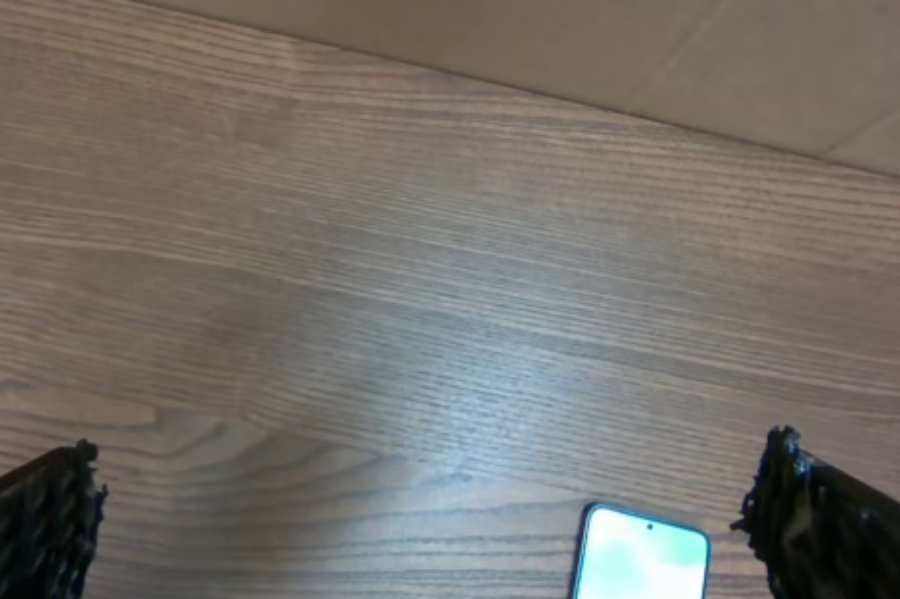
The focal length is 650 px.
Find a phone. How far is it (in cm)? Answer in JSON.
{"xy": [643, 554], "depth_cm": 37.2}
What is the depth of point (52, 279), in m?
0.384
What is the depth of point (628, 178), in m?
0.436
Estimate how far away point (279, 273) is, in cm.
39.8
